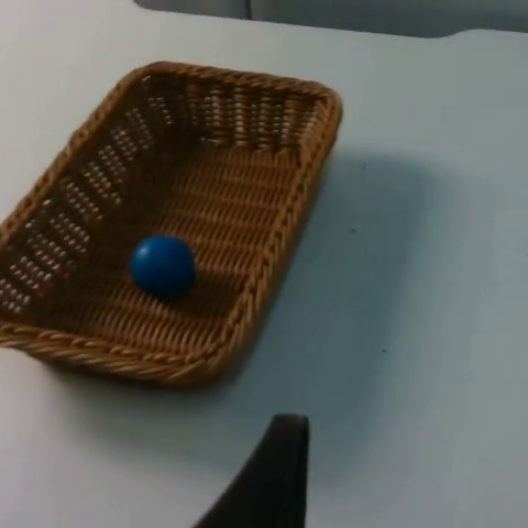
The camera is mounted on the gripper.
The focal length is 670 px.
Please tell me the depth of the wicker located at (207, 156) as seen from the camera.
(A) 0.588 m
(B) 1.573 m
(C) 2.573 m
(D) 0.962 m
(A)
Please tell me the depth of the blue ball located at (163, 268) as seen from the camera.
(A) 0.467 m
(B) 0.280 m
(A)
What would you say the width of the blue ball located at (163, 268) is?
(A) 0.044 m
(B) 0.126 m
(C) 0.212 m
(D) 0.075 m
(A)
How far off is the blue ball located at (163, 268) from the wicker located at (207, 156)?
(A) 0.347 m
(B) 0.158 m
(B)
